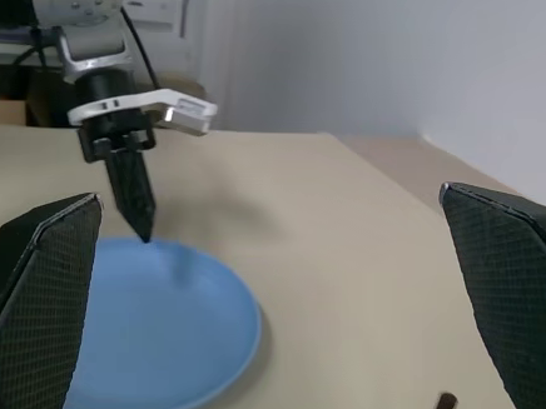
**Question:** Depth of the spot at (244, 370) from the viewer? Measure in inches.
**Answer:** 13.1 inches

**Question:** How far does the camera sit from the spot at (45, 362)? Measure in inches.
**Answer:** 2.8 inches

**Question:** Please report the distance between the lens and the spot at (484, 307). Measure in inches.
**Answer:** 3.6 inches

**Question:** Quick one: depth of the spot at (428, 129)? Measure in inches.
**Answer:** 37.3 inches

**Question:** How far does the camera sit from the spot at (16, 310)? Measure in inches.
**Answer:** 2.5 inches

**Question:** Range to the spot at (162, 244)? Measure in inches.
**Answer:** 16.9 inches

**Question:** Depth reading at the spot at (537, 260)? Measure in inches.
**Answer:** 3.0 inches

